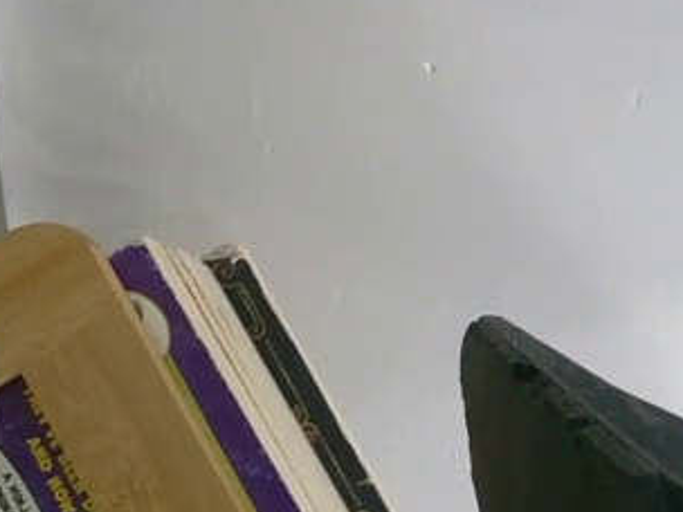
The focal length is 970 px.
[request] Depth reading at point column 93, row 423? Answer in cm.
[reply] Roughly 22.3 cm
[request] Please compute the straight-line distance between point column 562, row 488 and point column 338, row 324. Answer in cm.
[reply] Roughly 55.8 cm
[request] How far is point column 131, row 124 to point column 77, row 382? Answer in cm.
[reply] Roughly 35.4 cm
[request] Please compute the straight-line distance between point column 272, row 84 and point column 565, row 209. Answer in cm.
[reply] Roughly 17.7 cm
